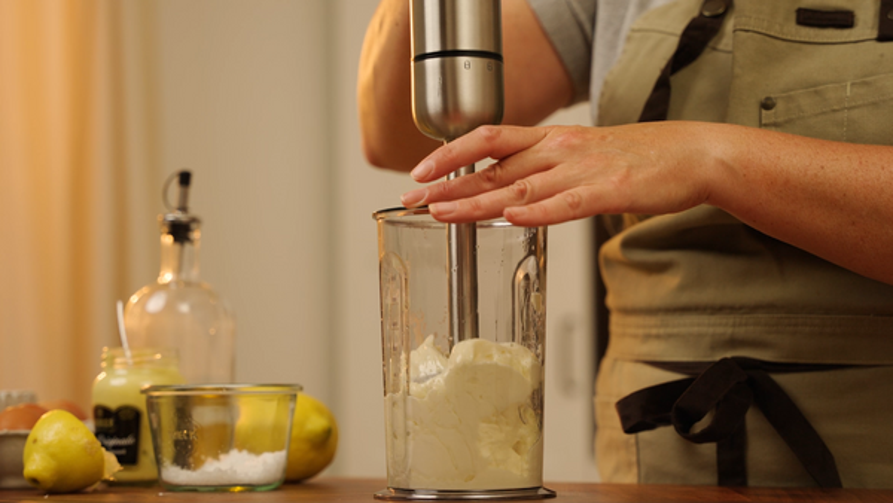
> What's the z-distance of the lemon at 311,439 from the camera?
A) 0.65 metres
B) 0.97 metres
B)
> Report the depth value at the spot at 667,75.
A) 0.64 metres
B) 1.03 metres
B)
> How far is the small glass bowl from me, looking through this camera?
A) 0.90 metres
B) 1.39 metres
A)
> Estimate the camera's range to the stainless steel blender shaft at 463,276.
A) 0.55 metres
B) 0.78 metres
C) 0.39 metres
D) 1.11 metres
B)
